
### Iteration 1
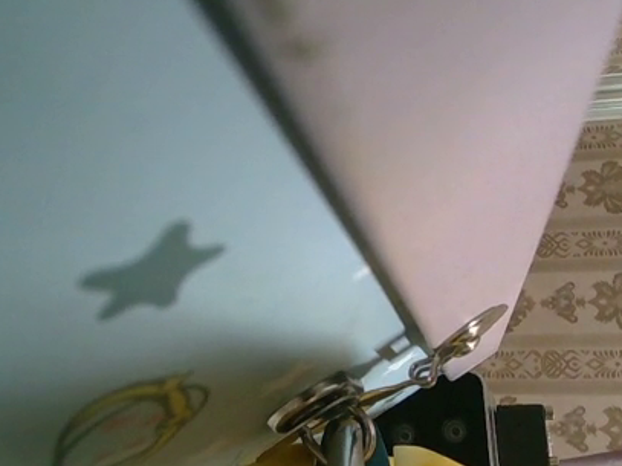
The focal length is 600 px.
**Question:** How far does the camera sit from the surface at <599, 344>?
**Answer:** approximately 63.9 cm

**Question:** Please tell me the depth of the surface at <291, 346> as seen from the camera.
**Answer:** approximately 6.6 cm

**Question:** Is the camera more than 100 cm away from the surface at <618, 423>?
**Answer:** no


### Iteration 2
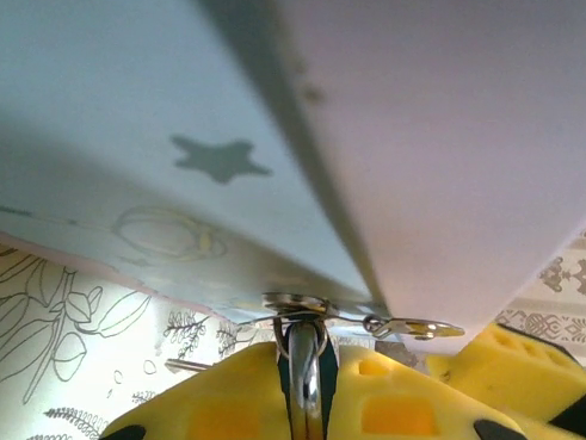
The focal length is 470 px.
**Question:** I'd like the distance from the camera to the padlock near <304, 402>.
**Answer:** approximately 7.4 cm

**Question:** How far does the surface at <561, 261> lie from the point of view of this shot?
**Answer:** approximately 62.8 cm

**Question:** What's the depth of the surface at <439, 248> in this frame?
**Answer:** approximately 6.2 cm


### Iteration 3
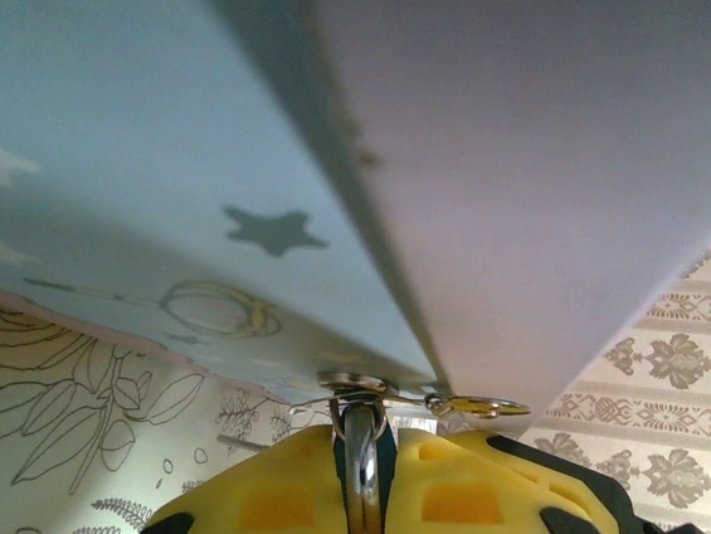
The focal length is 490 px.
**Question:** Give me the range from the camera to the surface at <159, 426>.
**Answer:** approximately 10.7 cm

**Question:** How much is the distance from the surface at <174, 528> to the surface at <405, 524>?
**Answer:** approximately 2.9 cm

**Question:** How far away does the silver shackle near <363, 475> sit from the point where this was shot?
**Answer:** approximately 6.8 cm


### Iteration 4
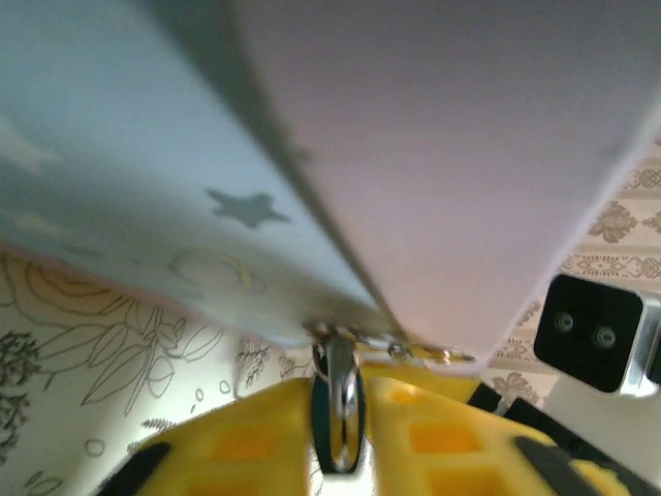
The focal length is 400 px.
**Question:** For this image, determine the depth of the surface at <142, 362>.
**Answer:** approximately 9.3 cm

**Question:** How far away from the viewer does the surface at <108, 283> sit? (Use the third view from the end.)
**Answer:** approximately 10.7 cm

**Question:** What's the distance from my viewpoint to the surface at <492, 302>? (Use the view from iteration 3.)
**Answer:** approximately 5.9 cm

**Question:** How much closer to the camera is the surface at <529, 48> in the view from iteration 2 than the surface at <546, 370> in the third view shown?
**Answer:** 5.1 cm

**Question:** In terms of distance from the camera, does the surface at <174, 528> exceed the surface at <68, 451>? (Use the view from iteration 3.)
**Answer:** no

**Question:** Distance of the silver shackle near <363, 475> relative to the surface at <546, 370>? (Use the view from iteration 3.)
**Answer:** approximately 3.6 cm

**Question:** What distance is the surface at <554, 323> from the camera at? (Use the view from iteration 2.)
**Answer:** approximately 62.0 cm

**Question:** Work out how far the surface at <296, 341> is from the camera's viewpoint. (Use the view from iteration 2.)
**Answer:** approximately 7.9 cm

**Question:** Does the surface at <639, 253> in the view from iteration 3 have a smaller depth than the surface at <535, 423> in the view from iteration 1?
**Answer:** yes

